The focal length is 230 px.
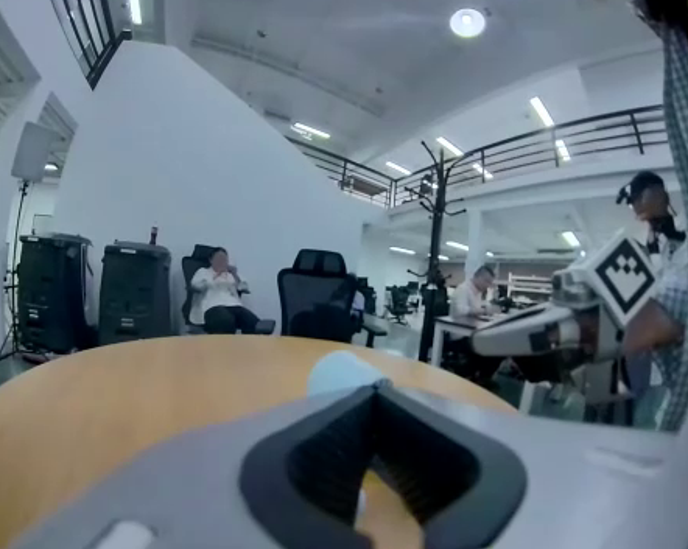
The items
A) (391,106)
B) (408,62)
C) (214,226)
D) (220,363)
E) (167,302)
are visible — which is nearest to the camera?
(220,363)

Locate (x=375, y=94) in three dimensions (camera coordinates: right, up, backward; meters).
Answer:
(0.736, 4.611, -5.029)

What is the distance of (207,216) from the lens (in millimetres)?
2348

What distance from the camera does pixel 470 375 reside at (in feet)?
6.704

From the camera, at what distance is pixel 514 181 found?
9.348ft

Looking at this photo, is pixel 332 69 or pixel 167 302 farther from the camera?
pixel 332 69

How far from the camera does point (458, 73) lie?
358.2cm

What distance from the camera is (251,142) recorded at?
2.539m

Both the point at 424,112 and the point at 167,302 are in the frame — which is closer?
the point at 167,302

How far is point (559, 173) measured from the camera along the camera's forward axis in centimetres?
225.2

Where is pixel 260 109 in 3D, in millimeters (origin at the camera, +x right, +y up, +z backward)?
(-2496, 4772, -5828)

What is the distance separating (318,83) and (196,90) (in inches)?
151.33

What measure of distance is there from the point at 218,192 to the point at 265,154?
74.8cm

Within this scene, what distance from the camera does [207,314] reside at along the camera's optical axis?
190.0 cm

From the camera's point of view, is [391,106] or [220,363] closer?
[220,363]

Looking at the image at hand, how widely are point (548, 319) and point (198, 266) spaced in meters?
2.651

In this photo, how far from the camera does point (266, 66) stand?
430.7 cm

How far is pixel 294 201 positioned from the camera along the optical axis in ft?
9.598

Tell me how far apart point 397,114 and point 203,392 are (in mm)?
6661

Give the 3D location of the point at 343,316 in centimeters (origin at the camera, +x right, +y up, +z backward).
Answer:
(-0.6, -27.5, -151.5)

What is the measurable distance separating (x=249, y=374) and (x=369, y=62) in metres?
6.191

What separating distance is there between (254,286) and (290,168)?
155.7 centimetres

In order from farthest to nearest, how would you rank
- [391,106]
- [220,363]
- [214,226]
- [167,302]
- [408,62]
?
[391,106]
[408,62]
[214,226]
[167,302]
[220,363]
